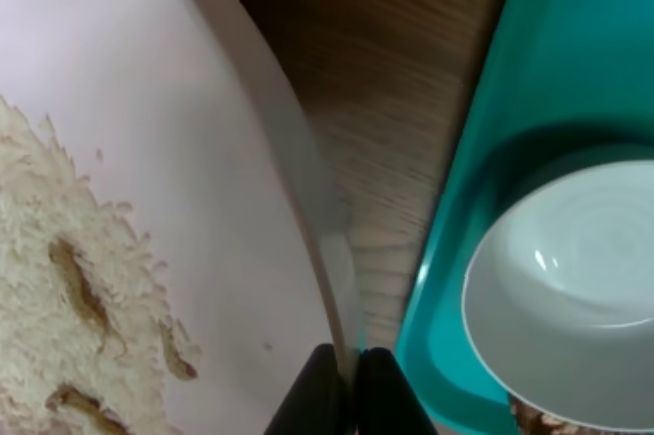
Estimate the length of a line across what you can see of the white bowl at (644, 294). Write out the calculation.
Actual span ≈ 10.8 cm
Opposite edges: (645, 160), (645, 430)
Span in pixels = 430 − 160 = 270 px
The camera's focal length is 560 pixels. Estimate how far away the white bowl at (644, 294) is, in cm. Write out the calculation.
Depth = focal length × actual span / span in pixels = 560 × 10.8 / 270 = 22.4 cm
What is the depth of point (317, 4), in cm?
22.7
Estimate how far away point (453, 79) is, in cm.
22.8
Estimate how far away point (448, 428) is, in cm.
30.7
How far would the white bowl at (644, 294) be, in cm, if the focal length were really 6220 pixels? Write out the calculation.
Depth = focal length × actual span / span in pixels = 6220 × 10.8 / 270 = 248.8 cm
